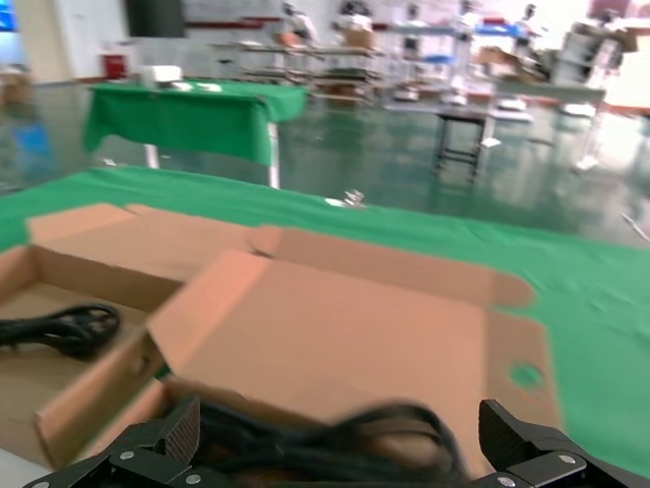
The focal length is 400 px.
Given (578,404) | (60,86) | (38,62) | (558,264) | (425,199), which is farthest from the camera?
(60,86)

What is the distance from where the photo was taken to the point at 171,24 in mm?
5811

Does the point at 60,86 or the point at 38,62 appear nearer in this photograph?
the point at 38,62

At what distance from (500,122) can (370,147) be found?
1.85 m

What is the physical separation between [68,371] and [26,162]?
397.9cm

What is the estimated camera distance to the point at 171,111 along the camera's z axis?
7.642ft

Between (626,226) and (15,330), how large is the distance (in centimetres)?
282.5

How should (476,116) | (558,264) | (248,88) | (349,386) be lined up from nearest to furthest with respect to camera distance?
1. (349,386)
2. (558,264)
3. (248,88)
4. (476,116)

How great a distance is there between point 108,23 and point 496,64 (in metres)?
5.42

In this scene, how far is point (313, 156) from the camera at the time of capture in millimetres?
3485

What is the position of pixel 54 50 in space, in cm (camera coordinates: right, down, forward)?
(-375.5, -269.7, 541.2)

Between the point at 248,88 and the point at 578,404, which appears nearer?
the point at 578,404

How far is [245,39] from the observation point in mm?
5761

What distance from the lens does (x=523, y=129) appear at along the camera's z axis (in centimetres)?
423.7

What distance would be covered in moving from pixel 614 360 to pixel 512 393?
0.19m

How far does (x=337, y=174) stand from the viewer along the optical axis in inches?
120.72

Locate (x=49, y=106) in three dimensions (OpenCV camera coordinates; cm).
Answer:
(-363.6, -183.3, 514.6)

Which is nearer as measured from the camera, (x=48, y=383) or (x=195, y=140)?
(x=48, y=383)

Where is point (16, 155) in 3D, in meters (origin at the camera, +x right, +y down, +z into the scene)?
(-2.825, -0.831, 3.579)

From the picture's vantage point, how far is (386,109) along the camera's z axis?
206.58 inches

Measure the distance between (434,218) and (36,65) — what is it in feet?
21.62

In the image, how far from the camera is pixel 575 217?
2416 mm

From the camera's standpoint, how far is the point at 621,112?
449.5 centimetres
